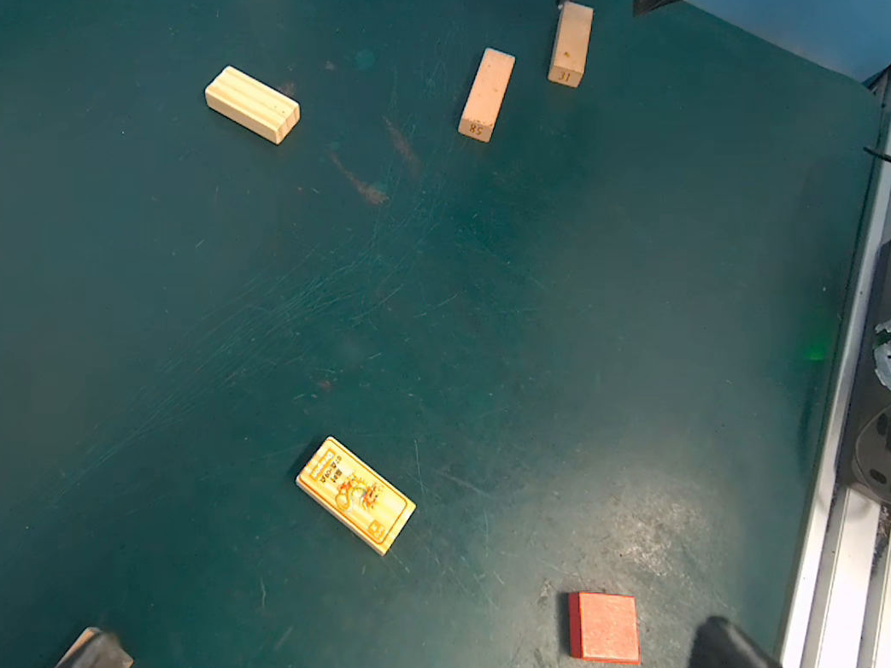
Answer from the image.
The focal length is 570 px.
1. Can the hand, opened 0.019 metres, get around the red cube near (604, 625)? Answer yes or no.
No.
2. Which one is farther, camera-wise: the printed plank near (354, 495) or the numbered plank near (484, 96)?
The numbered plank.
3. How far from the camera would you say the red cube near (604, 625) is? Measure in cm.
29.7 centimetres.
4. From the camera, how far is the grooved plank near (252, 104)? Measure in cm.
39.9 centimetres.
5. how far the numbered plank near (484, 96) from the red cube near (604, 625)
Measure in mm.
333 millimetres.
